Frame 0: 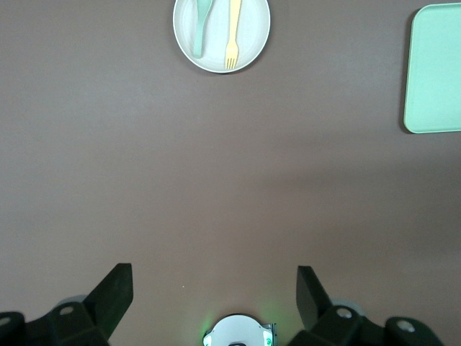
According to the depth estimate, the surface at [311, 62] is 60.6 centimeters from the camera.
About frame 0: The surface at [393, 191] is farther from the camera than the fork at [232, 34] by 9.2 centimeters.
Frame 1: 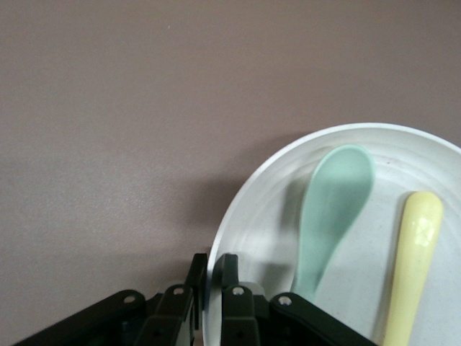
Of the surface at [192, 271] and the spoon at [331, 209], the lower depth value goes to the surface at [192, 271].
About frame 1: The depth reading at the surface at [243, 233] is 16.7 centimeters.
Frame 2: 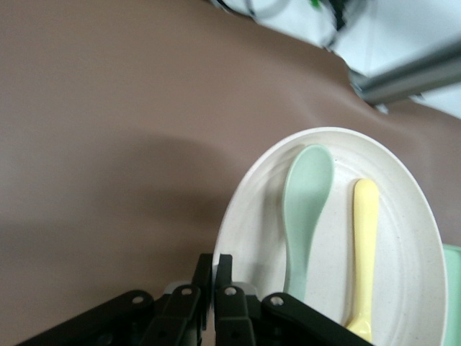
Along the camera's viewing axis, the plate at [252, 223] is 17.0 centimeters out.
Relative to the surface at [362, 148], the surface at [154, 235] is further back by 10.1 centimeters.
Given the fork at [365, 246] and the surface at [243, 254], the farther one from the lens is the fork at [365, 246].
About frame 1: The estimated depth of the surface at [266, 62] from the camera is 18.6 centimeters.
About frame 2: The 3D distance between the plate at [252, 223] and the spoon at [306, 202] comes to 3.8 centimeters.
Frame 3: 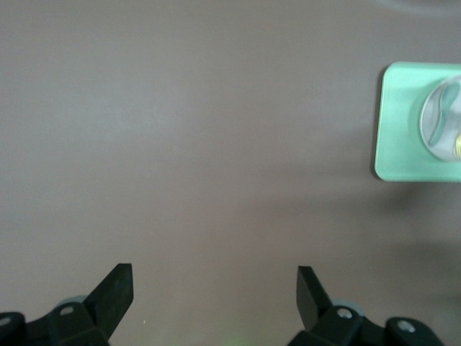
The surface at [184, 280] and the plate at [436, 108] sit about 71.0 centimeters from each other.
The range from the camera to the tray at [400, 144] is 65.2 centimeters.
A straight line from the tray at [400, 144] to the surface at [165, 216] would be 57.7 centimeters long.
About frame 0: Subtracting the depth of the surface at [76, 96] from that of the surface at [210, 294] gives 11.6 centimeters.
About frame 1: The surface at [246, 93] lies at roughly 18.3 centimeters from the camera.
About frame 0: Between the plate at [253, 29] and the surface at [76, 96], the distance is 41.2 centimeters.
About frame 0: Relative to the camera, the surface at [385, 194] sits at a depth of 67.7 centimeters.
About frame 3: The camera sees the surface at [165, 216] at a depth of 64.7 centimeters.
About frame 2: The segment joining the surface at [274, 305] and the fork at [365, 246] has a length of 12.4 centimeters.
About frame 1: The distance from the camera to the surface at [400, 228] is 17.8 centimeters.
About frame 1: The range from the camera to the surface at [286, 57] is 18.7 centimeters.
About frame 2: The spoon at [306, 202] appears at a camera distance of 17.7 centimeters.
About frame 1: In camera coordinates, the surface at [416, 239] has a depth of 17.0 centimeters.
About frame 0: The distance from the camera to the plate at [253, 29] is 58.6 centimeters.
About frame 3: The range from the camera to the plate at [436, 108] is 63.0 centimeters.
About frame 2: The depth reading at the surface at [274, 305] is 10.8 centimeters.
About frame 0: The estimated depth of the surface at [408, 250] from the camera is 71.1 centimeters.
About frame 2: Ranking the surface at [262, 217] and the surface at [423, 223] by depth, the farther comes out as the surface at [423, 223].
